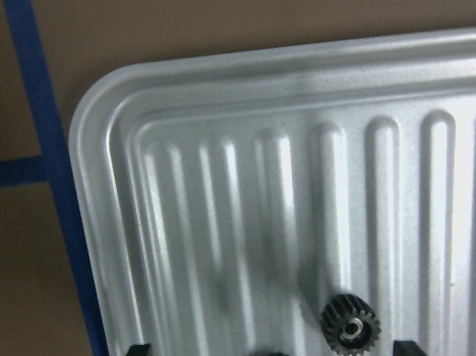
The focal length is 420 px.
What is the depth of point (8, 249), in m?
0.168
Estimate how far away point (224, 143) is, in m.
0.156
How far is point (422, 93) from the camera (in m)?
0.152
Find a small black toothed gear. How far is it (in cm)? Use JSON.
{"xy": [351, 325], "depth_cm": 16.7}
